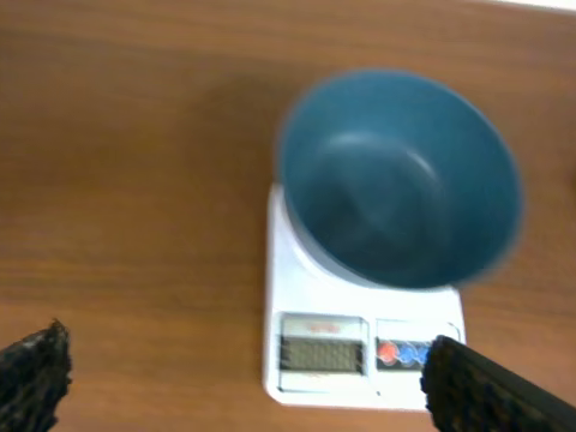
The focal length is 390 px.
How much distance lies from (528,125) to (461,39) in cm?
13.4

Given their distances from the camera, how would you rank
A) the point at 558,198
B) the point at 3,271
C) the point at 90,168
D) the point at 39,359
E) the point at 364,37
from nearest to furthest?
the point at 39,359 < the point at 3,271 < the point at 90,168 < the point at 558,198 < the point at 364,37

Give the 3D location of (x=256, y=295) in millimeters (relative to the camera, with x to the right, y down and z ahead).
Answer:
(-27, 65, 319)

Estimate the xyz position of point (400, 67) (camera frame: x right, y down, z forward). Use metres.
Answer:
(0.126, -0.168, 0.453)

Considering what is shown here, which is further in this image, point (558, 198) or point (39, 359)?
point (558, 198)

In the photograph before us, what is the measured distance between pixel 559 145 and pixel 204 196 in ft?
1.273

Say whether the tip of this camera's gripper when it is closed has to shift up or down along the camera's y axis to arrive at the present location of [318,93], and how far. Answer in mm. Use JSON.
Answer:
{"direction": "up", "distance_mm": 122}

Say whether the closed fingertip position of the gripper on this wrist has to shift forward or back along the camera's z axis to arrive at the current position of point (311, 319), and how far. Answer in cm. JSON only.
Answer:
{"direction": "forward", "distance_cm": 20.3}

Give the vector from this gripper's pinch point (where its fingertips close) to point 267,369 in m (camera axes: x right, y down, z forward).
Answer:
(-0.006, 0.078, 0.190)

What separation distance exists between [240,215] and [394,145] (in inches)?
5.72

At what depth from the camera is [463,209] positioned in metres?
0.314

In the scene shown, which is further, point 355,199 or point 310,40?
point 310,40

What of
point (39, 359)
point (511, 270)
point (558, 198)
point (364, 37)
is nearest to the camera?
point (39, 359)

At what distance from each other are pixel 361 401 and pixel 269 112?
273mm

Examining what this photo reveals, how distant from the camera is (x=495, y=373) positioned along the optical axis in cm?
7.8

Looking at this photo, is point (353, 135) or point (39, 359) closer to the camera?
point (39, 359)

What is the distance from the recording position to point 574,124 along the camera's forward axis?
0.465 m

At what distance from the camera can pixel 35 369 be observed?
0.075 metres

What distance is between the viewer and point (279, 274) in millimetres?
306

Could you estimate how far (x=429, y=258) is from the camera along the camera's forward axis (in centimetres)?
31.1

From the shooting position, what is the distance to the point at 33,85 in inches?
14.08

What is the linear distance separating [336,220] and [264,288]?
0.081 meters

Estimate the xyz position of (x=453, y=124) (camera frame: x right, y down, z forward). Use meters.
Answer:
(0.126, -0.071, 0.312)

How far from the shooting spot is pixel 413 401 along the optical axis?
29.6 centimetres

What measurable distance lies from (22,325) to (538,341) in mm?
421

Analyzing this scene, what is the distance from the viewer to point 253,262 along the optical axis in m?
0.330

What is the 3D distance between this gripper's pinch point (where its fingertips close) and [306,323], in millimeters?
209
